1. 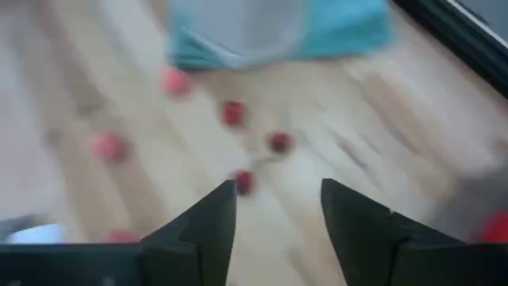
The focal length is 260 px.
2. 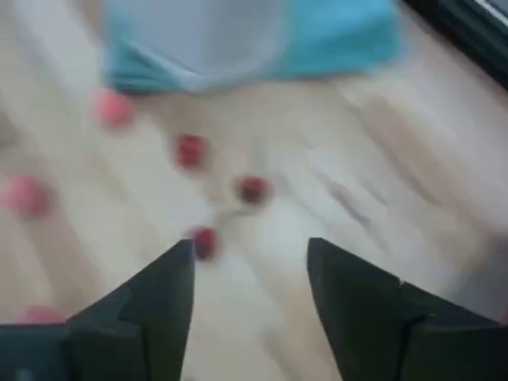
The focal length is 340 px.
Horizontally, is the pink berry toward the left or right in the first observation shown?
Left
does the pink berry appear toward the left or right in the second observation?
Left
